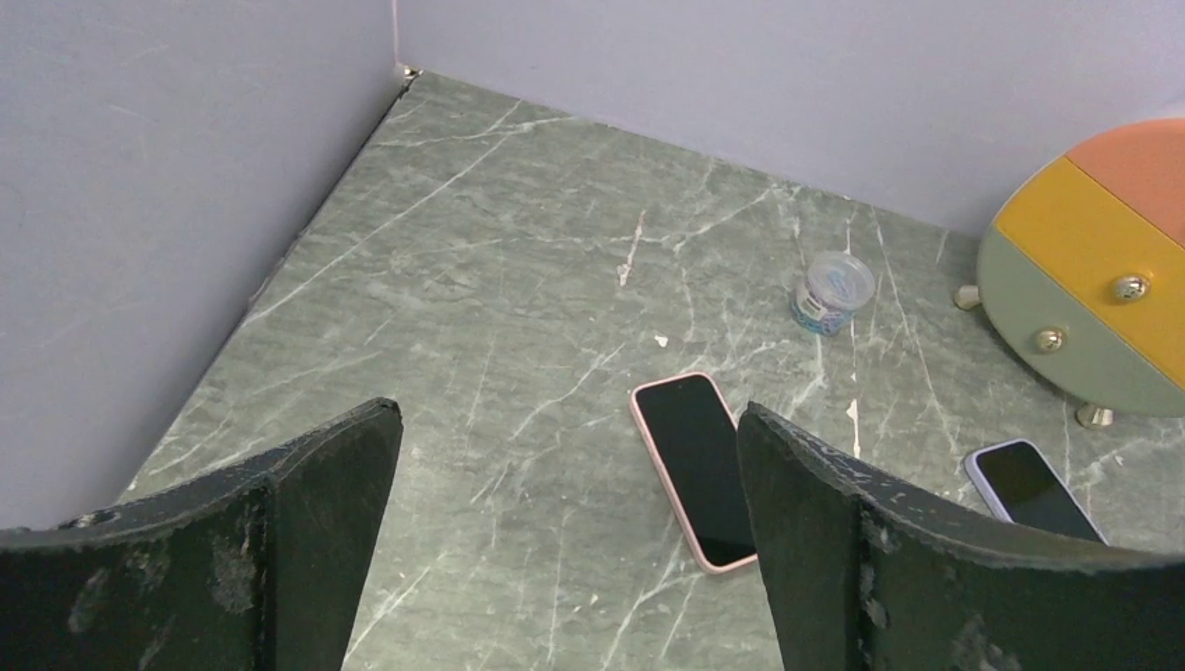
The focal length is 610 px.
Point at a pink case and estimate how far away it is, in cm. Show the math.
Position in the image: (698, 466)
Edges: (666, 379), (745, 564)
Span in the image = √((745 - 666)² + (564 - 379)²) = 201 px
Actual span ≈ 15.0 cm
Distance from the camera = focal length · actual span / span in the image = 610 · 15.0 / 201 = 45.5 cm
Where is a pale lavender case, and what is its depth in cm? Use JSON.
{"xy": [1036, 489], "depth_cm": 50.1}
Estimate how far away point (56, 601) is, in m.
0.05
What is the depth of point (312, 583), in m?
0.10
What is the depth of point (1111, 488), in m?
0.53
